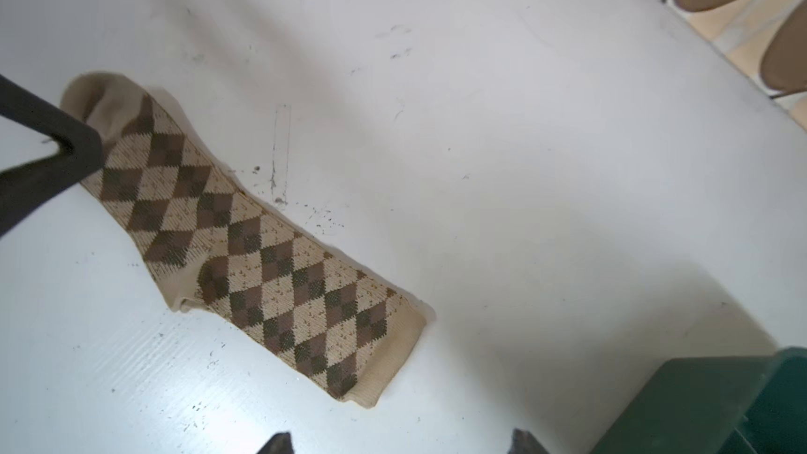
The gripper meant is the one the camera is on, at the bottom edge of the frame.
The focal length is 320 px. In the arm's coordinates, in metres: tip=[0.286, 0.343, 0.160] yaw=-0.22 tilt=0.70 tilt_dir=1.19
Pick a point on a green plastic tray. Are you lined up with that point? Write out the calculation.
Green plastic tray: at (700, 413)
Spot straight below the gripper: (372, 394)
Offset right in the picture ≈ 0.204 m
Offset up in the picture ≈ -0.010 m
Picture right, in the arm's axes = (cos(yaw), sin(yaw)) = (cos(-0.22), sin(-0.22)) = (0.976, -0.218)
Picture up, in the arm's axes = (-sin(yaw), cos(yaw)) = (0.218, 0.976)
Move = offset right · picture right + offset up · picture up = 0.204 · (0.976, -0.218) + (-0.010) · (0.218, 0.976) = (0.197, -0.054) m
Target = tip + move = (0.286, 0.343) + (0.197, -0.054) = (0.483, 0.289) m
Distance to move = √(0.197² + (-0.054)²) = 0.204 m
Lined up (within 0.02 m)? 0.204 ≥ 0.02, so no
